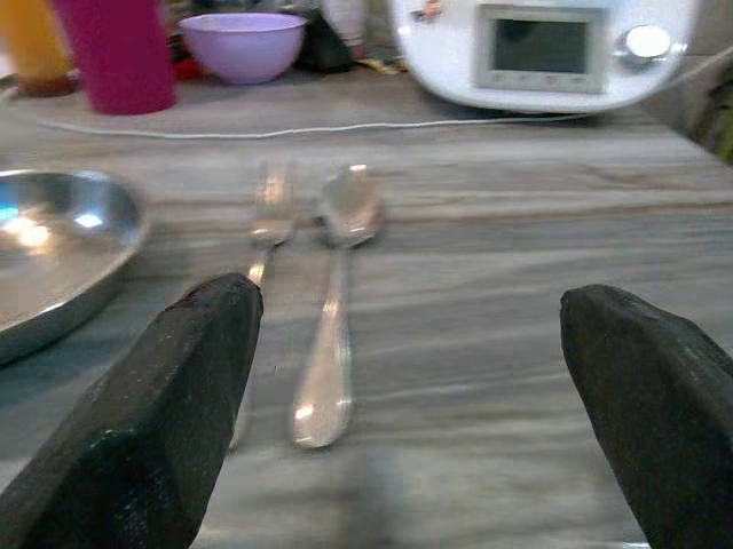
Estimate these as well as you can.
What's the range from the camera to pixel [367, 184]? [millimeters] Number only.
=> 272
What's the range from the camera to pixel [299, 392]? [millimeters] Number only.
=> 178
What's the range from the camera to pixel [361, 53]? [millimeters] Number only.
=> 638
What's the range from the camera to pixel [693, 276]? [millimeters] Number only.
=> 247
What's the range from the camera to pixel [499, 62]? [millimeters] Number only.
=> 433
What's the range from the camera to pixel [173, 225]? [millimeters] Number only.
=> 277
